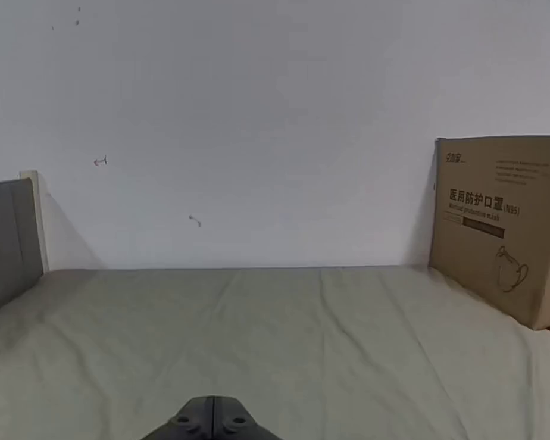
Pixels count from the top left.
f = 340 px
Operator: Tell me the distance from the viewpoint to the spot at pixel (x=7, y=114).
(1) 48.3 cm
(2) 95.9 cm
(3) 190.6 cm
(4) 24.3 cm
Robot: (2) 95.9 cm
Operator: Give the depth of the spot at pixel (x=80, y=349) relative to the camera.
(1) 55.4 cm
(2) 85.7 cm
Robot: (1) 55.4 cm
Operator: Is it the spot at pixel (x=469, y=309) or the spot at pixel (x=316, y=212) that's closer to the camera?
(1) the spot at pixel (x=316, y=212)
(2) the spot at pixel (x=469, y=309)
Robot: (2) the spot at pixel (x=469, y=309)
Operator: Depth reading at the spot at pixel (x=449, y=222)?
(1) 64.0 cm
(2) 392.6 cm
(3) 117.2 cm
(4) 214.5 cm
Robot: (3) 117.2 cm
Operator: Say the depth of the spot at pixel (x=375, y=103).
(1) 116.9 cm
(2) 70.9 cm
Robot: (1) 116.9 cm
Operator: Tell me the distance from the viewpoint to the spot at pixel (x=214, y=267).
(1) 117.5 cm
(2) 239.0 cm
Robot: (1) 117.5 cm
